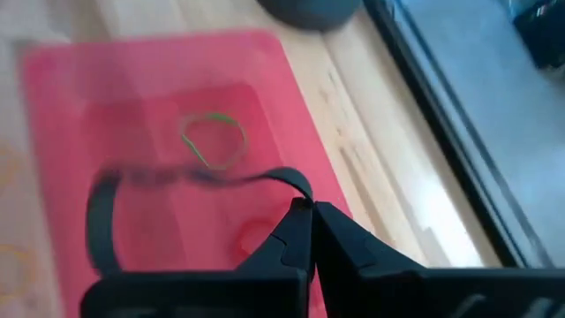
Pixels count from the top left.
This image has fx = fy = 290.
- closest to lens, pixel (122, 306) or pixel (351, 214): pixel (122, 306)
- pixel (417, 63) camera distance: 38.7 cm
- depth at pixel (466, 231): 33.0 cm
- pixel (247, 110)/pixel (121, 288) farther from lens: pixel (247, 110)
- pixel (450, 111) depth estimate: 37.4 cm
